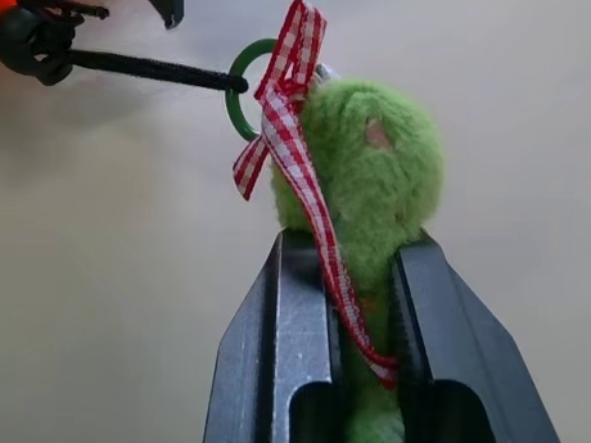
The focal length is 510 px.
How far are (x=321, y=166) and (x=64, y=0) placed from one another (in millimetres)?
128

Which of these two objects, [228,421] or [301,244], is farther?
[301,244]

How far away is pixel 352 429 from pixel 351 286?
1.9 centimetres

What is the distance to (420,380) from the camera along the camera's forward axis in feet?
0.202

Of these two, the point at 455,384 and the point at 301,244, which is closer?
the point at 455,384

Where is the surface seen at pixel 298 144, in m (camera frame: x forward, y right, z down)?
(0.081, 0.001, -0.012)

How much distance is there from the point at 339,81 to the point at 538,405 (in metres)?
0.055

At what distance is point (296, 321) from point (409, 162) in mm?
31

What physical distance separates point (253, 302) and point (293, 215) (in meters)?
0.017

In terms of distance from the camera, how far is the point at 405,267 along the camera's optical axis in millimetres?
76

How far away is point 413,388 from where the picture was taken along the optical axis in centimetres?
6.4

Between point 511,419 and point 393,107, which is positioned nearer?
point 511,419

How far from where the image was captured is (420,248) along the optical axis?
0.081 m

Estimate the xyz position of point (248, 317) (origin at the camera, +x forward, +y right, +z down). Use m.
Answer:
(0.071, -0.006, 0.013)

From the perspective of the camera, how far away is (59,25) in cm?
13.1

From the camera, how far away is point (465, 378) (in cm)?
6.1

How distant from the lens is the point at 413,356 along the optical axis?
6.3cm

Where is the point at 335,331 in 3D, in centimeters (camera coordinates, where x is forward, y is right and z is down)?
(6.7, 0.5, 1.4)

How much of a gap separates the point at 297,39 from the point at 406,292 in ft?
0.148

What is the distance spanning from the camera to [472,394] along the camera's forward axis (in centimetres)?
6.0

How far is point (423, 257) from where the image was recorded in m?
0.079
